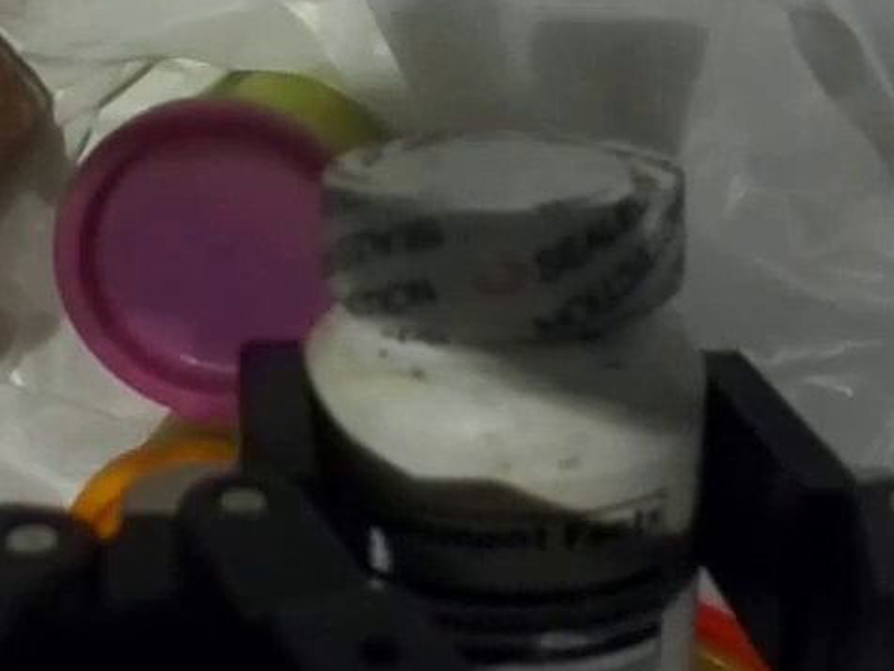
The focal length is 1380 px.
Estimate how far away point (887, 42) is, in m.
0.188
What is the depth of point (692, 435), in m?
0.145
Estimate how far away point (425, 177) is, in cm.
15.2
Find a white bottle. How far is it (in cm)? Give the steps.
Position in the image: (504, 354)
Edge pixels: (348, 441), (699, 441)
Size in the image = 699 − 348 = 351 px
Physical size ≈ 3.7 cm
Depth = focal length × physical size / size in the image = 1380 × 3.7 / 351 = 14.5 cm
